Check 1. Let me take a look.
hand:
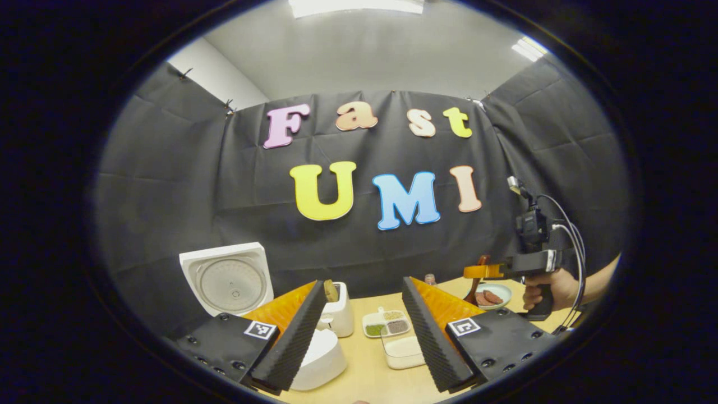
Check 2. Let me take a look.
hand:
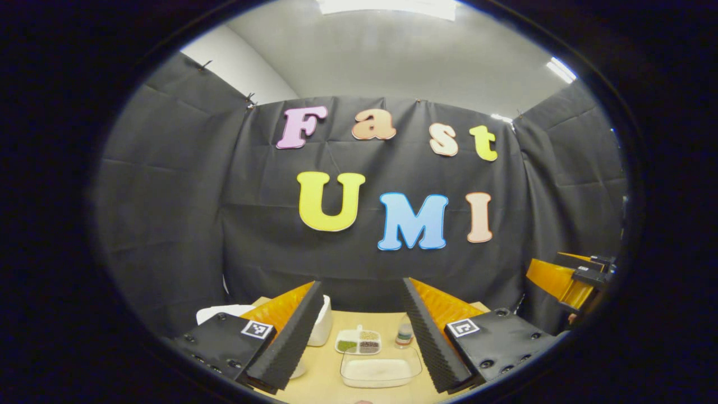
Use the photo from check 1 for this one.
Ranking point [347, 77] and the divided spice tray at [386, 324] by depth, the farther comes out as point [347, 77].
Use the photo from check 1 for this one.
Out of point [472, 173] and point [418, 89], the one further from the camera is point [418, 89].
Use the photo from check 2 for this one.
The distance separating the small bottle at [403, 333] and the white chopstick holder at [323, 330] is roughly 290mm.
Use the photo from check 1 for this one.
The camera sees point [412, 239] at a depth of 918mm.
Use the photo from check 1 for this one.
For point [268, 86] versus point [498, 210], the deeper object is point [268, 86].
